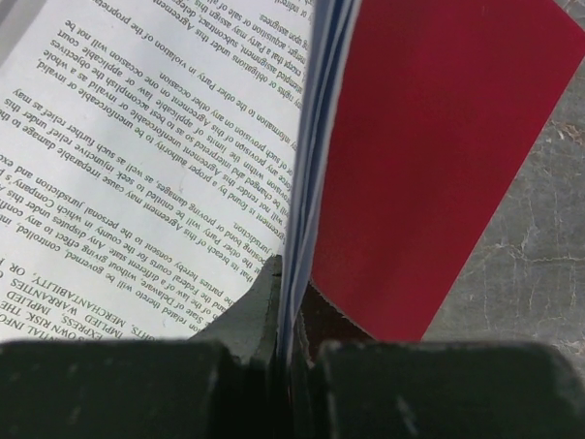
### How far from the spot at 531,34 is the spot at 550,291? Measure in centimetres. Just the number.
12.2

### Is the spot at 580,132 at a shallower depth than the files at 122,157?
no

### Who's closer to the camera, the spot at 135,7 or the spot at 403,131?
spot at 135,7

### the spot at 135,240 or the spot at 550,291 nearer to camera
spot at 135,240

### depth of the spot at 531,34
Measure in centimetres. Just the number.
19.1

